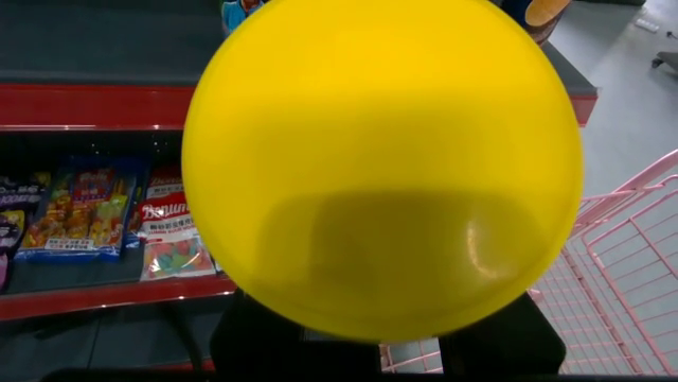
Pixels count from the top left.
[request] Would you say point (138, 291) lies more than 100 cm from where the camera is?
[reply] no
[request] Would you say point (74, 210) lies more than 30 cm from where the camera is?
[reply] yes
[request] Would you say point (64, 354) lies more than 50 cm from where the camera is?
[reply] yes
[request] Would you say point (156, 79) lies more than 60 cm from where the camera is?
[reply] no
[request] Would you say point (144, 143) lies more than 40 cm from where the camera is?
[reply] yes
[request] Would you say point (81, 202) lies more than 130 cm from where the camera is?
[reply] no
